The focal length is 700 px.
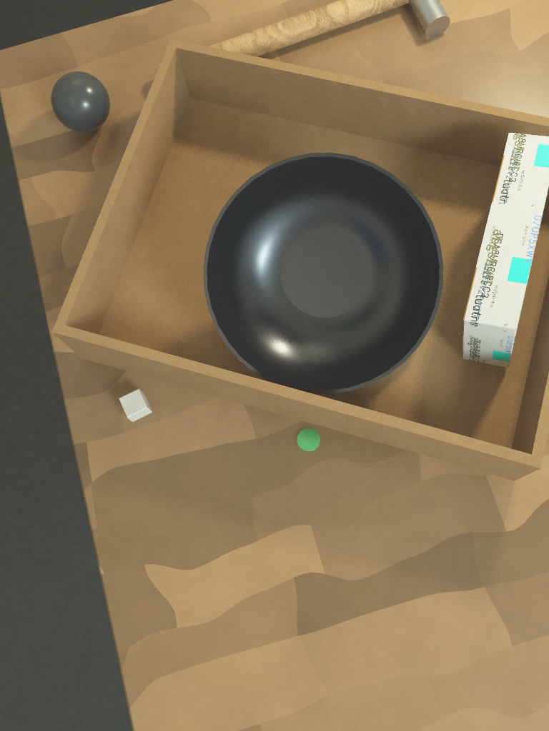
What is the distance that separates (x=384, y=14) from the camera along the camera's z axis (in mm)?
735

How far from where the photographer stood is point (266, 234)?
0.593 meters

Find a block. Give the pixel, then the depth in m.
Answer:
[135,405], 0.613 m

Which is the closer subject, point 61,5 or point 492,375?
point 492,375

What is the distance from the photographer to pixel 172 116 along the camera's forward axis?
0.685m

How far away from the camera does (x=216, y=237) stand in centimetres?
56.0

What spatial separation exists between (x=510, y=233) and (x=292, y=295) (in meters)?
0.184

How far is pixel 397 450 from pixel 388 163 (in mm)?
281

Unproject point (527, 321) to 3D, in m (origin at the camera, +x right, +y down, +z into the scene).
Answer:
(0.227, -0.039, 0.629)

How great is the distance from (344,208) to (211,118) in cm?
21.4

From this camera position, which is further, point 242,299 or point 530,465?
point 242,299

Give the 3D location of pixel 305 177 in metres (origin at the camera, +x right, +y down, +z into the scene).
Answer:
(0.025, -0.151, 0.562)

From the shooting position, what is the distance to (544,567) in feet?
1.878

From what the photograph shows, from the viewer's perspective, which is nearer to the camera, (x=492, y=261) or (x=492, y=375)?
(x=492, y=261)

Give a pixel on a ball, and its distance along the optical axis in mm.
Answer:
[80,101], 669 mm

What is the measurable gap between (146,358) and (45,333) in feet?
3.253

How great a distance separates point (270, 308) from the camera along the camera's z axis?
0.606 metres

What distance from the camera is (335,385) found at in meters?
0.569

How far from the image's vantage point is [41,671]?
4.239 feet
